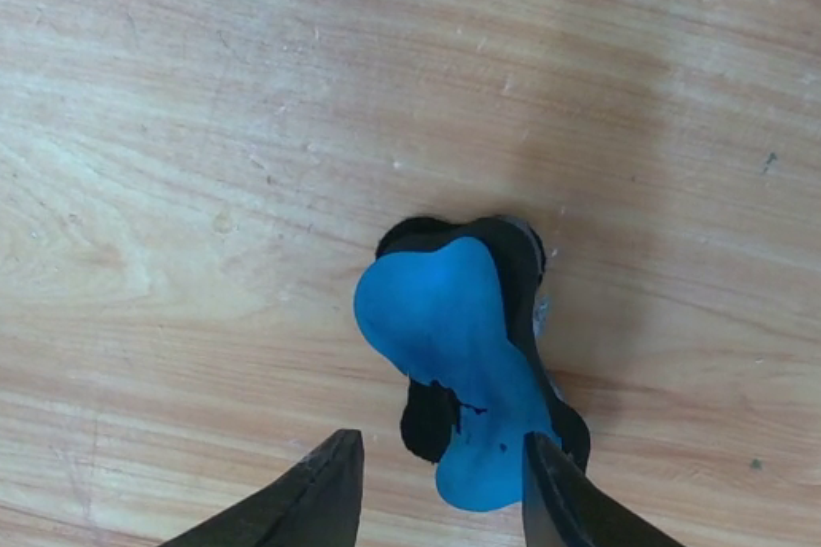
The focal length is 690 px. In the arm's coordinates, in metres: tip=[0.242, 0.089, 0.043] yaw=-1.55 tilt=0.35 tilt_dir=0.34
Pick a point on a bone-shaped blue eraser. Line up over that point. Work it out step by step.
Bone-shaped blue eraser: pixel (454, 337)
Going straight down, the gripper lands at: (446, 429)
Error right in the picture ≈ 0.002 m
Error up in the picture ≈ 0.025 m
Picture right, in the arm's axes = (cos(yaw), sin(yaw)) = (cos(-1.55), sin(-1.55)) = (0.021, -1.000)
Picture up, in the arm's axes = (-sin(yaw), cos(yaw)) = (1.000, 0.021)
Move = error right × picture right + error up × picture up = 0.002 × (0.021, -1.000) + 0.025 × (1.000, 0.021) = (0.025, -0.001) m
Goal = tip + move = (0.242, 0.089) + (0.025, -0.001) = (0.267, 0.088) m
Length of the move = √(0.025² + (-0.001)²) = 0.025 m
Already lined up (within 0.02 m)? 0.025 ≥ 0.02, so no
